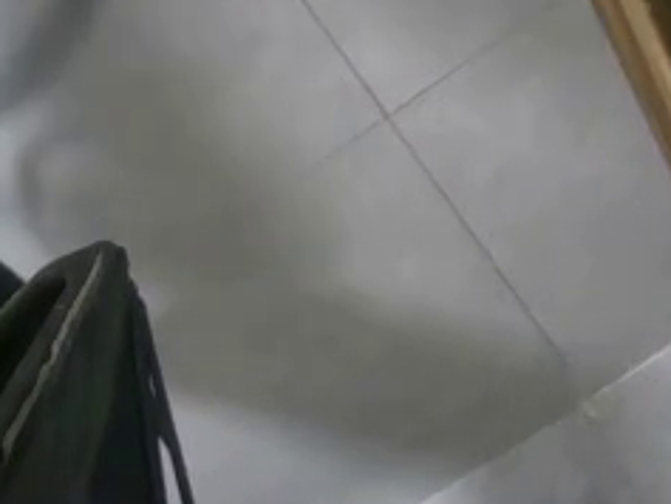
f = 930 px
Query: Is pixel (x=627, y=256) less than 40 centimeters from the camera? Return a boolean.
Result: false
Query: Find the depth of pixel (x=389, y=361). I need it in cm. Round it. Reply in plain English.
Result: Roughly 82 centimeters from the viewpoint.
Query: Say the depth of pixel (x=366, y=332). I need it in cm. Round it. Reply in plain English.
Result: 80 centimeters, roughly.
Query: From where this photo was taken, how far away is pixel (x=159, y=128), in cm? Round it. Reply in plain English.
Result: 66 centimeters, roughly.
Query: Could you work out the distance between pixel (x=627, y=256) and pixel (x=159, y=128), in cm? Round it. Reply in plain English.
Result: Roughly 41 centimeters.
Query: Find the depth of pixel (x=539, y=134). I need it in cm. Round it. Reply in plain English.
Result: Roughly 69 centimeters.
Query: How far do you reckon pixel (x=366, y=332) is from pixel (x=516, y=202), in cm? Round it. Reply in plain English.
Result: About 17 centimeters, straight-line.
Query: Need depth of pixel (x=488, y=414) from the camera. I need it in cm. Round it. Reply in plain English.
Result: Around 89 centimeters.
